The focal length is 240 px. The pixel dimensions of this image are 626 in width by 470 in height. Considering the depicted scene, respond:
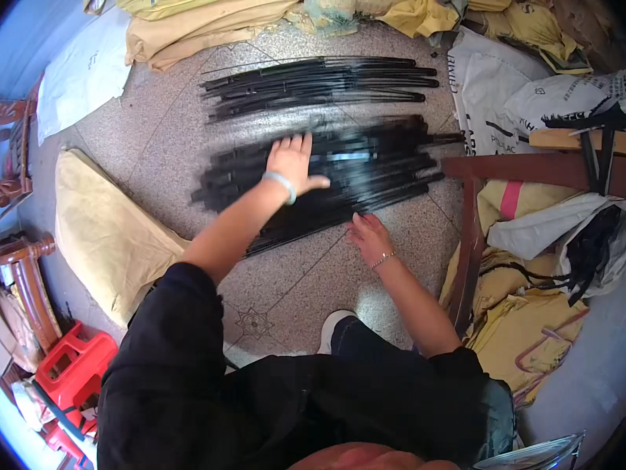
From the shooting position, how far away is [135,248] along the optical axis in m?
0.469

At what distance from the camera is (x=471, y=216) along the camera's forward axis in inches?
15.85

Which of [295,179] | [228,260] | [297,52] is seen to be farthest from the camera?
[297,52]

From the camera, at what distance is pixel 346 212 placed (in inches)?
21.42

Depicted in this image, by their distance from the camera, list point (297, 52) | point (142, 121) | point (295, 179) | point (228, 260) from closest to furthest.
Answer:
point (228, 260) → point (295, 179) → point (297, 52) → point (142, 121)

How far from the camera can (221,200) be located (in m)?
0.531

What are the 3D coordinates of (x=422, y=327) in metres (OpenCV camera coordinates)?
(0.177, 0.150, 0.341)

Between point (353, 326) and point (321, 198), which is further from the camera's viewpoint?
point (321, 198)

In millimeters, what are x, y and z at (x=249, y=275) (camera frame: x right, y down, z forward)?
(-164, 106, 601)

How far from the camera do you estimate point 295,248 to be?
574 mm

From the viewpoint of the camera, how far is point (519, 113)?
38.0 centimetres

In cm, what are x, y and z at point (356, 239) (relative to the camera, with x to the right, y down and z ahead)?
(9.5, 1.0, 52.4)

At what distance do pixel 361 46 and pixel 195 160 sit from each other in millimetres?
508

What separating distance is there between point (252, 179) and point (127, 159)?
0.446 metres

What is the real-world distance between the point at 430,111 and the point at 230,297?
0.709 m

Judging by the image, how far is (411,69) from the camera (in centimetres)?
44.1

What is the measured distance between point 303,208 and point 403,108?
1.111 feet

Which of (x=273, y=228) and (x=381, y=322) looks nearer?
(x=273, y=228)

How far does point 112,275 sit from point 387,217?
0.664 m

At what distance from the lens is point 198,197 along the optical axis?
54.3cm

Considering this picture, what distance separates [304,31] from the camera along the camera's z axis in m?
0.439

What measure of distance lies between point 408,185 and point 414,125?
0.149m

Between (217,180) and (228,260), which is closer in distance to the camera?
(228,260)
